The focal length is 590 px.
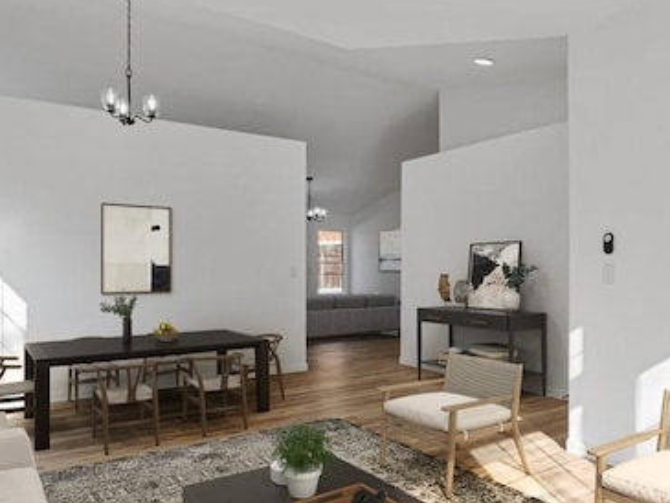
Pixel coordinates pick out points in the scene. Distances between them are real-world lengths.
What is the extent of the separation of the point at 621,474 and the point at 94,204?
5462mm

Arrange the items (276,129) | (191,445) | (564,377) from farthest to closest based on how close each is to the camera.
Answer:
1. (276,129)
2. (564,377)
3. (191,445)

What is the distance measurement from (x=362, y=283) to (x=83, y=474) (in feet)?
33.3

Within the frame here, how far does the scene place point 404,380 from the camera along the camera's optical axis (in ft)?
21.8

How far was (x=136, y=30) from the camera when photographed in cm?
634

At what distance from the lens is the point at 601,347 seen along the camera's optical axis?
3749 millimetres

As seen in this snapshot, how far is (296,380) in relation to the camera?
6792 millimetres

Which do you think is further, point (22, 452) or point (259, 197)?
point (259, 197)

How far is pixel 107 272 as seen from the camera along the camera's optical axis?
246 inches

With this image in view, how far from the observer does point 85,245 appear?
6170 mm

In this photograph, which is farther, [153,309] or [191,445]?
[153,309]

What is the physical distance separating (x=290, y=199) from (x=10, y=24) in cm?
317

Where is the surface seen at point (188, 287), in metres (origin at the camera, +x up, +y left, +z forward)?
(-0.41, 1.57, 6.68)

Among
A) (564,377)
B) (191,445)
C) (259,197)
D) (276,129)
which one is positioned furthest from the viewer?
(276,129)

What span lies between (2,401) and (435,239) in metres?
4.81

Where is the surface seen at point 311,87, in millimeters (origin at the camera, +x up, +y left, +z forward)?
(2120, 272, 7939)

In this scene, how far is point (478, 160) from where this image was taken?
6.79 metres

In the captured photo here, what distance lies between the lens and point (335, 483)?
2583 millimetres

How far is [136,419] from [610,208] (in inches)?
163

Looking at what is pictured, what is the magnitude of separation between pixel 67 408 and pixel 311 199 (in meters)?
8.02

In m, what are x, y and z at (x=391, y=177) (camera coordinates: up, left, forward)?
(1.47, -1.18, 11.85)

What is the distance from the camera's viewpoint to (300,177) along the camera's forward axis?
24.4 feet
